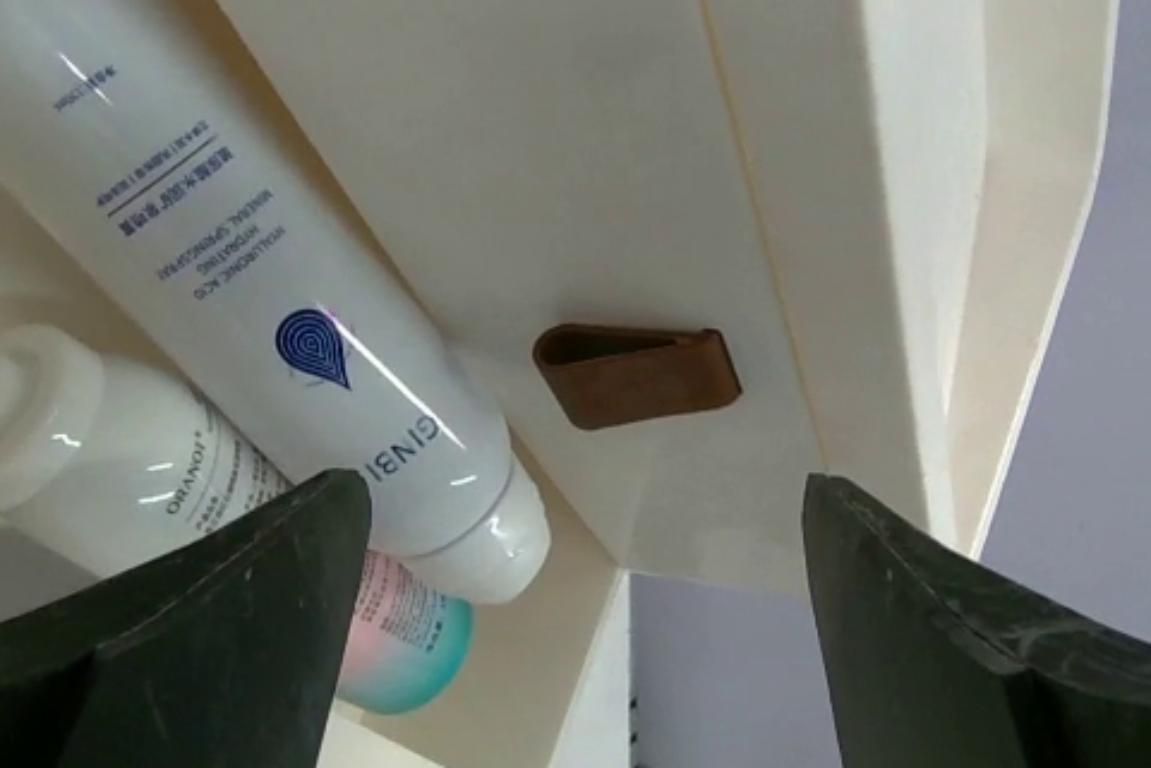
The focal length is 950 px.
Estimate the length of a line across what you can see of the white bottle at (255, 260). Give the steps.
Actual size ≈ 3.9 cm
Endpoints: (159, 339), (325, 205)
Size in pixels = sqrt((325 - 159)^2 + (339 - 205)^2) = 213 px
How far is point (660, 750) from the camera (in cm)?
77.0
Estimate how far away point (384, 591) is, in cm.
22.4
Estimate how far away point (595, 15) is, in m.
0.128
